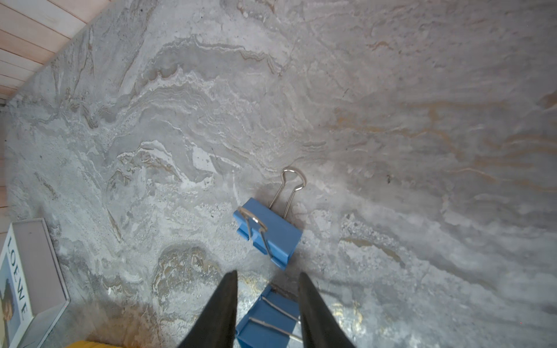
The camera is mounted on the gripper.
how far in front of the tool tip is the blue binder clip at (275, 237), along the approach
Close to 4.5 cm.
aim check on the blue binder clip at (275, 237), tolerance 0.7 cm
No
